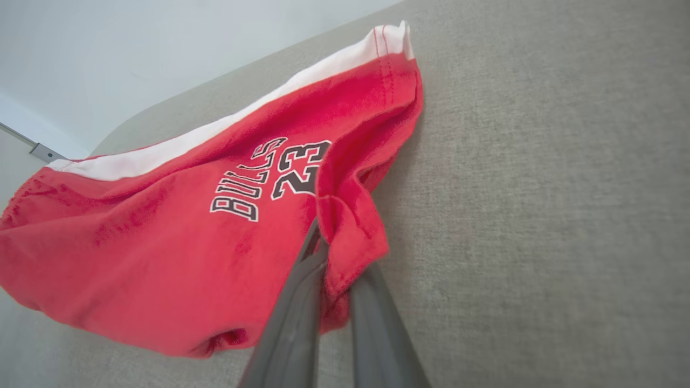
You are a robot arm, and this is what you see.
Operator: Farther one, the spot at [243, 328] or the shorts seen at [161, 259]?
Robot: the shorts seen at [161, 259]
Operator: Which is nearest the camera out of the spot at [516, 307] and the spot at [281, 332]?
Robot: the spot at [281, 332]
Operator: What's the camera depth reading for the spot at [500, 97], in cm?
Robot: 12.8 centimetres
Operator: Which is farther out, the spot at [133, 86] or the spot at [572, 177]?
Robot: the spot at [133, 86]
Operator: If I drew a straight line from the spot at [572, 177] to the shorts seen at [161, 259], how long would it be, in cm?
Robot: 19.3 centimetres
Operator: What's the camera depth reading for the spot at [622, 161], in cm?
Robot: 9.1 centimetres
